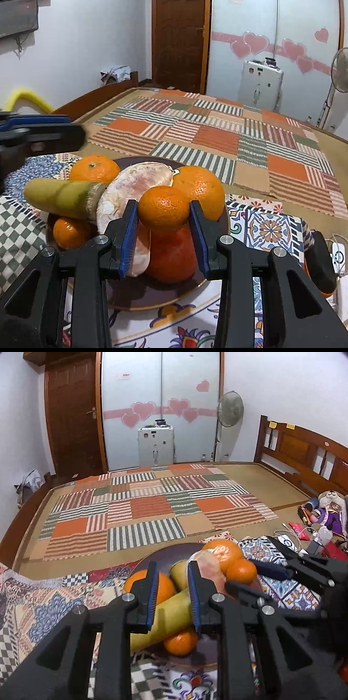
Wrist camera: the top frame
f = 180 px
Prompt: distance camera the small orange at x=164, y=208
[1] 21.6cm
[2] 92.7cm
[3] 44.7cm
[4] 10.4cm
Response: 4

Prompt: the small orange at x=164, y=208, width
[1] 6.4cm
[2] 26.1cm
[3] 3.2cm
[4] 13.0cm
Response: 3

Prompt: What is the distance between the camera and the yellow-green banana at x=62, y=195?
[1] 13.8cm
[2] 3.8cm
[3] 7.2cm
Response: 1

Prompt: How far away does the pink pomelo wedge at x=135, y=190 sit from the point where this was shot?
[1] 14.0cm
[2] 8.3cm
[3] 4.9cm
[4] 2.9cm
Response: 1

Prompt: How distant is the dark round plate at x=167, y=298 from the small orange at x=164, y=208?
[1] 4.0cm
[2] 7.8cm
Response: 2

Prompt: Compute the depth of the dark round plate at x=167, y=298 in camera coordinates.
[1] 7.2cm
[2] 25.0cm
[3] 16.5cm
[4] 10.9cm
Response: 4

